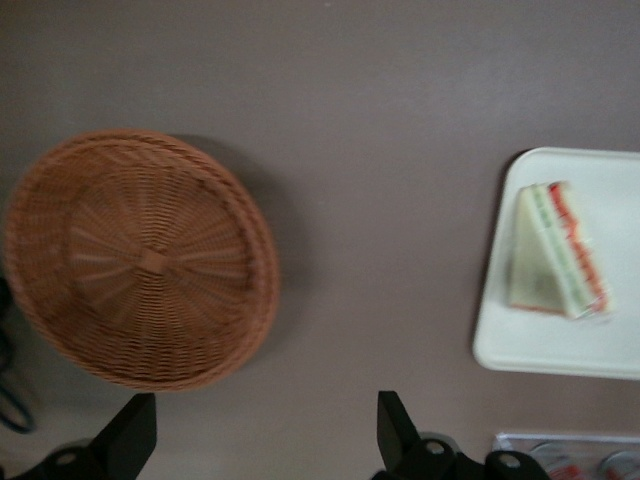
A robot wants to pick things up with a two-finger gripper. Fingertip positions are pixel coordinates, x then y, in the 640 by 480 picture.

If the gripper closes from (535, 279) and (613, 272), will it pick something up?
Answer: Yes

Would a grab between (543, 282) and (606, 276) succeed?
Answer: Yes

